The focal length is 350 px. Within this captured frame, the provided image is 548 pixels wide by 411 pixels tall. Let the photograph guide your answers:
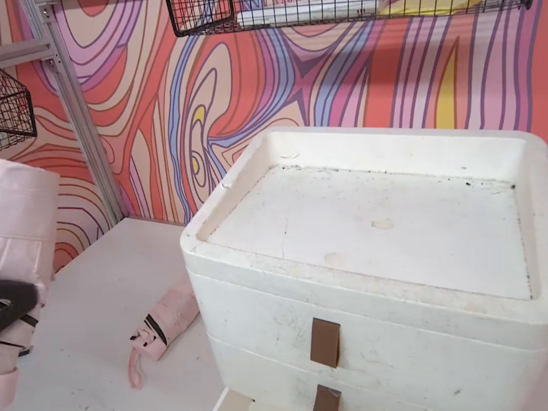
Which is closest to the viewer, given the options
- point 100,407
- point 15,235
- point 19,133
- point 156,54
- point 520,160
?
point 15,235

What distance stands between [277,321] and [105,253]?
0.63 m

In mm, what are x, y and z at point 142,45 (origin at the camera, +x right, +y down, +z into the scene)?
(-254, -281, 710)

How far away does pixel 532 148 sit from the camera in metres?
0.31

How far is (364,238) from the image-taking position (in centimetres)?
28.7

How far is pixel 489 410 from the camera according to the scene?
0.744ft

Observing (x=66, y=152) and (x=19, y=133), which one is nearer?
(x=19, y=133)

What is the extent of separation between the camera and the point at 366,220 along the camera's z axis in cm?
30.8

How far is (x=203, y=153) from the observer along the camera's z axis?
76.7 centimetres

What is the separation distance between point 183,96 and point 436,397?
0.66 m

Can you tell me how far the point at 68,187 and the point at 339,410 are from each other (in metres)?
0.78

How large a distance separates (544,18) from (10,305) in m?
0.62

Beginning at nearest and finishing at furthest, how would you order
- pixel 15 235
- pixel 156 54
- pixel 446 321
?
pixel 446 321
pixel 15 235
pixel 156 54

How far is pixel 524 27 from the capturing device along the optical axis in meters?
0.48

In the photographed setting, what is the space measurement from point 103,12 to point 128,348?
58.3 centimetres

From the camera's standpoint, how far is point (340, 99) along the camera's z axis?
24.03 inches

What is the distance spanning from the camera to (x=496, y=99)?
520mm

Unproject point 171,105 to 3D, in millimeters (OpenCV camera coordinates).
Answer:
(-212, -187, 746)

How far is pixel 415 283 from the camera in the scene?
8.75 inches

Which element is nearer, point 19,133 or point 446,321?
point 446,321

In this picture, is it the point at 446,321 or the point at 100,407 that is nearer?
the point at 446,321

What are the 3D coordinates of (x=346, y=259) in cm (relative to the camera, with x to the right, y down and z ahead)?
(5.4, 4.0, 26.6)

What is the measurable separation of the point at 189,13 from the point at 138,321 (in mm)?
489
